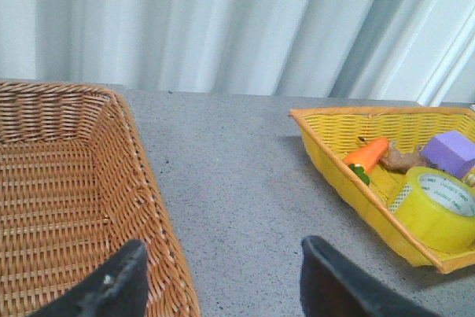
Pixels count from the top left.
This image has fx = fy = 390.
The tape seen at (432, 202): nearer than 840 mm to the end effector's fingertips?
Yes.
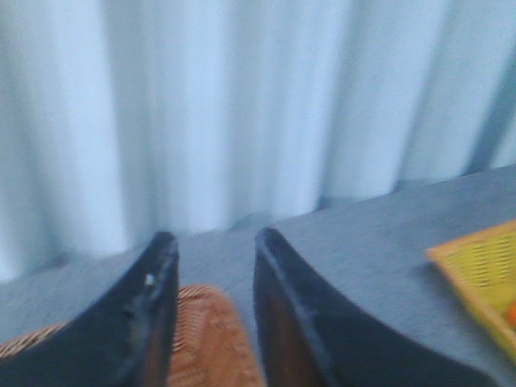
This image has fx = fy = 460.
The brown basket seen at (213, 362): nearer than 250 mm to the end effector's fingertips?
No.
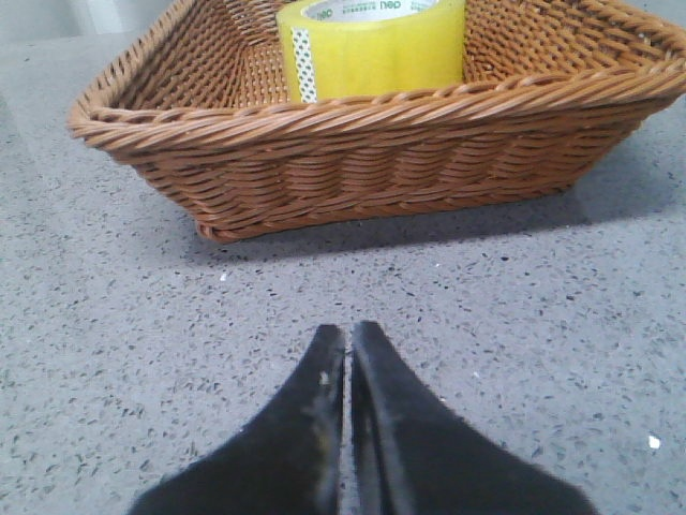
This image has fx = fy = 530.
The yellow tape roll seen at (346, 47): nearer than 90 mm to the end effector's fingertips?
No.
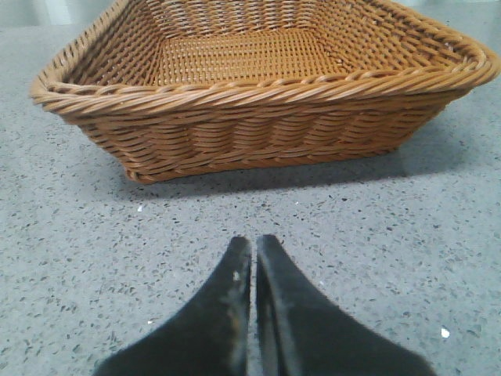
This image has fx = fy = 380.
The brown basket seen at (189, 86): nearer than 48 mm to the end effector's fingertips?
No.
